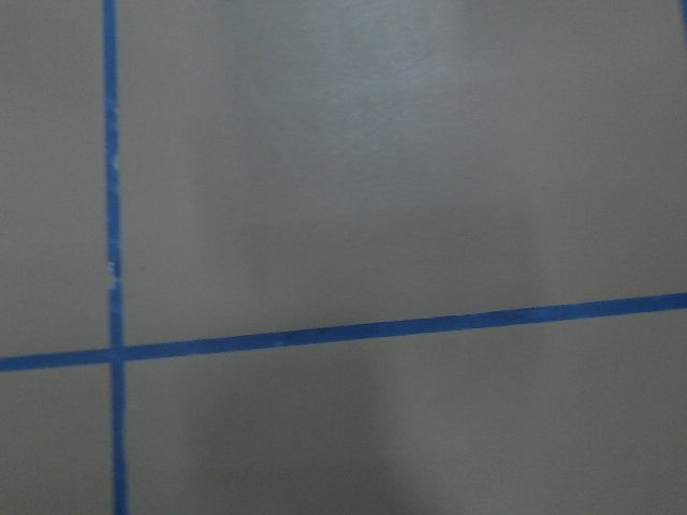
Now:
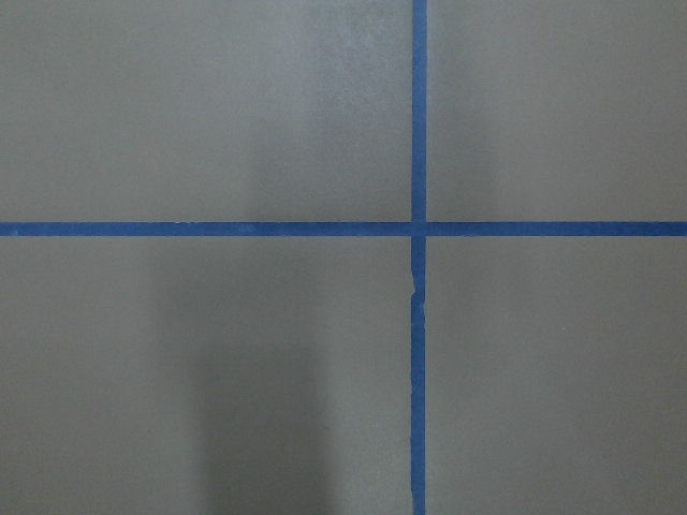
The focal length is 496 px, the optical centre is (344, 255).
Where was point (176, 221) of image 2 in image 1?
[453, 314]
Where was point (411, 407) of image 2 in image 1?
out of view
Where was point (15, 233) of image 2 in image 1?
[277, 343]
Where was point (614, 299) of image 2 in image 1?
out of view
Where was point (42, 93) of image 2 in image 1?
[289, 192]
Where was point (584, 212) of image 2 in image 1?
out of view
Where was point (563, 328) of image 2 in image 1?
out of view
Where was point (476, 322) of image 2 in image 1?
out of view
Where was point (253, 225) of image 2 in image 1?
[539, 310]
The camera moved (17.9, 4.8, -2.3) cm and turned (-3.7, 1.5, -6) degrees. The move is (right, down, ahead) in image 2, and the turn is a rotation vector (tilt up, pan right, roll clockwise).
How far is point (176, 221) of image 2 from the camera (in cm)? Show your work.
In image 1: (453, 314)
Lens distortion: small
With the camera's turn undone = (453, 314) rotated by (3.7, -1.5, 6) degrees = (434, 292)
Parallax in x = 434 - 176 = 258 px
Pixels from centre = 434 - 344 = 90 px
Depth = (focal length × move right - pixels from centre × move ahead) / parallax = (496 × 17.9 - 90 × (-2.3)) / 258 = (8878.4 - (-207)) / 258 = 9085.4 / 258 = 35.2 cm
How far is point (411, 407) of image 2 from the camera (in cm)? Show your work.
In image 1: out of view, so can't triangulate
Depth by eye ≈ 34.2 cm
